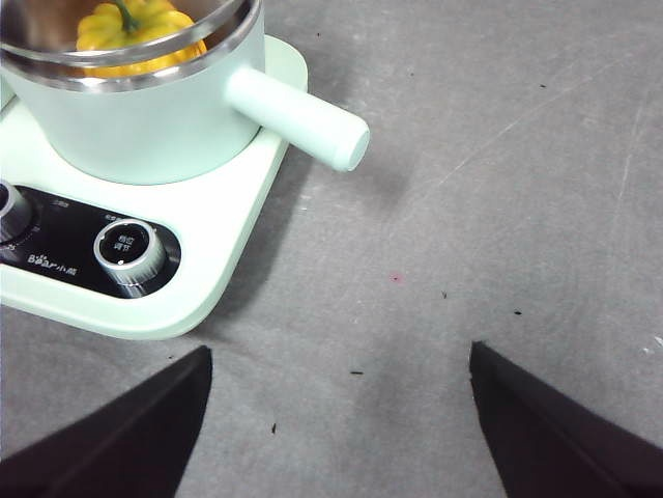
**Quick one: depth of the pumpkin seen at <134, 29>? [centimeters]**
29.6 cm.

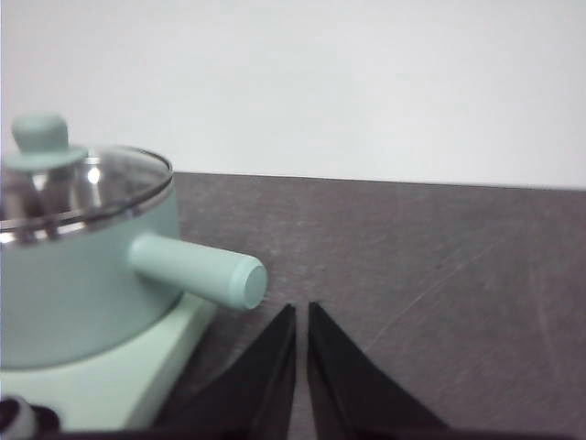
**Quick one: depth of the steamer seen at <82, 276>? [centimeters]**
23.7 cm.

